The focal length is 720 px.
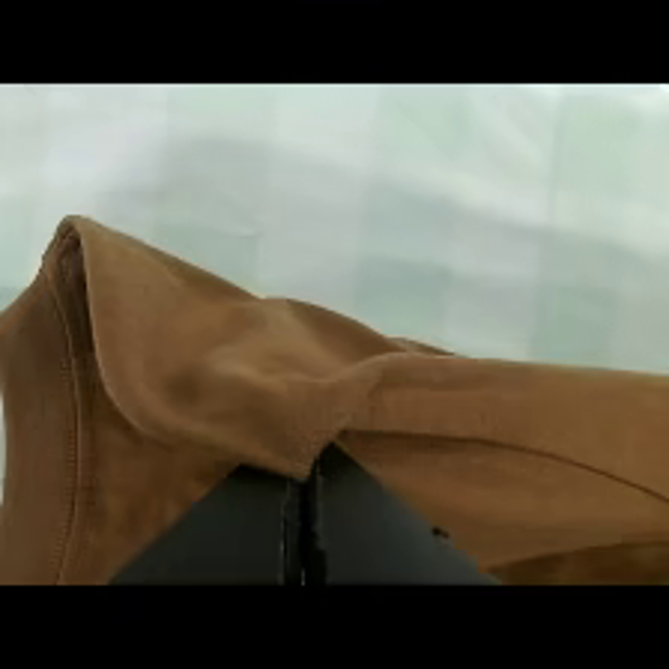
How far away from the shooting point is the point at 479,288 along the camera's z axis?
0.28 m

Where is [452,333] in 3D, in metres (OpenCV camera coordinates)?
(0.055, -0.005, 0.282)

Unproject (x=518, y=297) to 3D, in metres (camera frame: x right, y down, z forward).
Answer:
(0.083, -0.020, 0.288)

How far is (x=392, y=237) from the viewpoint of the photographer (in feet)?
0.91

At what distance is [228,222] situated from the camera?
261mm

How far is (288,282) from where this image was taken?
0.877ft

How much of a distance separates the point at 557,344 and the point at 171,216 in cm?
16.1

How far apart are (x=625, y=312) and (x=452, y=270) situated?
0.08 metres

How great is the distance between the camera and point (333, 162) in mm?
270

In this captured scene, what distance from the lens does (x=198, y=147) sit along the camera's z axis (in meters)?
0.26

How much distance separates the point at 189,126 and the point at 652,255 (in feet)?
0.65

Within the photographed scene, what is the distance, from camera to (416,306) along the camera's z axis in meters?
0.28

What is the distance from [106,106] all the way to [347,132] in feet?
0.29

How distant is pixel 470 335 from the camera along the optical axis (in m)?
0.28

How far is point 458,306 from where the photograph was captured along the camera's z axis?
28.3 cm

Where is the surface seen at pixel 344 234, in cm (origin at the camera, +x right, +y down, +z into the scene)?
(1.3, -4.2, 27.2)

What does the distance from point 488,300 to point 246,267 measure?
0.10 meters

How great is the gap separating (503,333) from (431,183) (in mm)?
66
